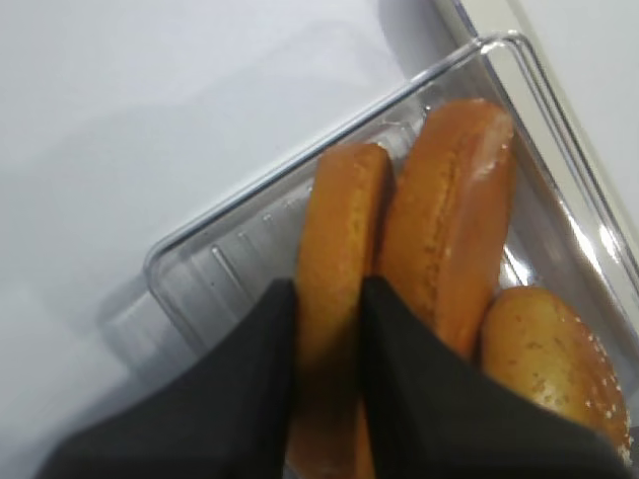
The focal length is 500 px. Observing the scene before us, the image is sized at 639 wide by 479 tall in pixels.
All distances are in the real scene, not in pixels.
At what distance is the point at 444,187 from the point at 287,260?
0.08 metres

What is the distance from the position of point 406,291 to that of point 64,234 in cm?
12.3

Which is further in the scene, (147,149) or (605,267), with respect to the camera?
(605,267)

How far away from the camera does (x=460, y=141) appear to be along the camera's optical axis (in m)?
0.13

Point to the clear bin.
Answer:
[201, 271]

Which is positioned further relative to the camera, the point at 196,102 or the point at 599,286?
the point at 599,286

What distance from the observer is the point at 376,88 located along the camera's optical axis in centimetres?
19.1

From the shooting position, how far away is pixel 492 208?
15.4cm

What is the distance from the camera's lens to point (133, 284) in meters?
0.18

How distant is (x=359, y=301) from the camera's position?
0.11 m

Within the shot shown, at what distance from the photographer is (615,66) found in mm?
214

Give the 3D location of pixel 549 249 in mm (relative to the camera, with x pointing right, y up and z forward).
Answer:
(96, -4, 210)

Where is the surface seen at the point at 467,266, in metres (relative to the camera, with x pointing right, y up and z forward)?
(0.043, -0.008, 0.144)

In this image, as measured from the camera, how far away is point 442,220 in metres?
0.12

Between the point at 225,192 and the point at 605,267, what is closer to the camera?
the point at 225,192

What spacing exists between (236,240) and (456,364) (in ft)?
0.40

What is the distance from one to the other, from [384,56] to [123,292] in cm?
13.2

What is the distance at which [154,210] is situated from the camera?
18.0 cm
